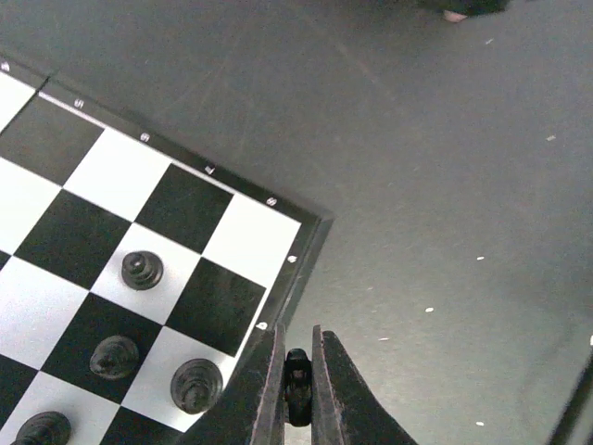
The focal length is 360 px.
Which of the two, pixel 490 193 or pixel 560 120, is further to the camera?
pixel 560 120

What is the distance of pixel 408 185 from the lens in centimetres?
20.5

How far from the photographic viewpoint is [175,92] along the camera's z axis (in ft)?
0.611

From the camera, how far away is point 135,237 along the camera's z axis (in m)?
0.149

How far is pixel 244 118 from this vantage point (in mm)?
192

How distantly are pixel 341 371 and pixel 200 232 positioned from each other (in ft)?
0.340

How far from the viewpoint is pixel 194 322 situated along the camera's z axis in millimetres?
147

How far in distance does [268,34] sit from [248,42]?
1.3 centimetres

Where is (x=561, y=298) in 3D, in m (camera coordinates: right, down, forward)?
(0.155, 0.043, 0.211)

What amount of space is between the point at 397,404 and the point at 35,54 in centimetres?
24.3

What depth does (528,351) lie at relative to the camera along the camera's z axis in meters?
0.197

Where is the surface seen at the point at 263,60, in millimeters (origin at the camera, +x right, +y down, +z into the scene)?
(-19, -92, 203)

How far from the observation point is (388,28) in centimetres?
23.2

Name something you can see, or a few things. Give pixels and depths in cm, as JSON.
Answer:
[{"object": "table", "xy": [445, 185], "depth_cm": 21.1}, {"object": "board", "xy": [306, 248], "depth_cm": 16.6}]

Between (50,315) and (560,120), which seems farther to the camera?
(560,120)

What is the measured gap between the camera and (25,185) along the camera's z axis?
0.473 feet

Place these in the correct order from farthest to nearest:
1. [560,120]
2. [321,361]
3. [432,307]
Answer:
1. [560,120]
2. [432,307]
3. [321,361]

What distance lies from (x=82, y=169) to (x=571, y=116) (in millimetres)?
304
